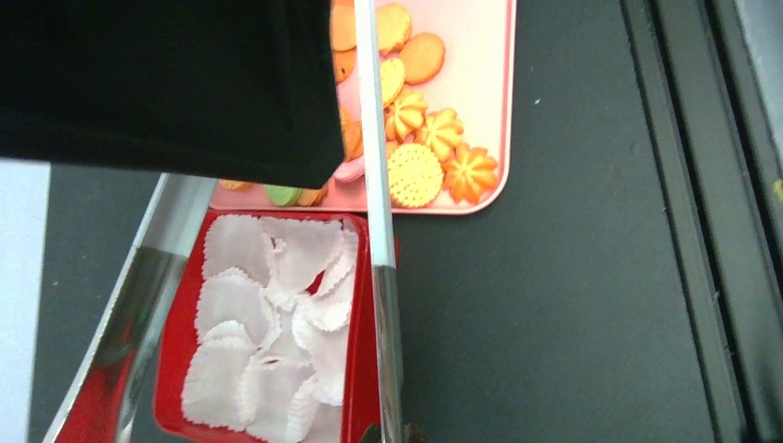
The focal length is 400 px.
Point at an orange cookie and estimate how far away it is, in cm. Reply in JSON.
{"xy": [422, 54], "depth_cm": 32.4}
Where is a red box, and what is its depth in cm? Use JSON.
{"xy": [177, 341], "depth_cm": 34.9}
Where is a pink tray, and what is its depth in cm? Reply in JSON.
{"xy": [468, 88], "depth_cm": 31.3}
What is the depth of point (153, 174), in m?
0.456
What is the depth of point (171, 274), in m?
0.096
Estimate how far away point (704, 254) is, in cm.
24.1
